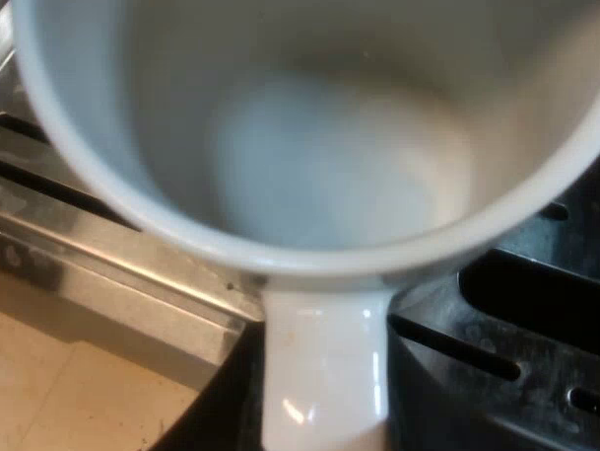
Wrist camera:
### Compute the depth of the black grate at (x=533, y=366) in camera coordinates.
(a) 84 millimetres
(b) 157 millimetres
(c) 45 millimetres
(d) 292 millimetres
b

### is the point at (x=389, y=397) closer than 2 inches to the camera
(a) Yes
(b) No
b

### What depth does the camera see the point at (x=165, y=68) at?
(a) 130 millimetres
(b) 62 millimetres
a

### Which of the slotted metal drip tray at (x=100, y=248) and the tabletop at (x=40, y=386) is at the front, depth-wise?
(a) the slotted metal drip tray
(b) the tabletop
a

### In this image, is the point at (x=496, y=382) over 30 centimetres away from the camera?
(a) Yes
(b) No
b

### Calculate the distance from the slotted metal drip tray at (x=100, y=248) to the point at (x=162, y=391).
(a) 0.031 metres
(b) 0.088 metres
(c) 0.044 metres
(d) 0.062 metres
d

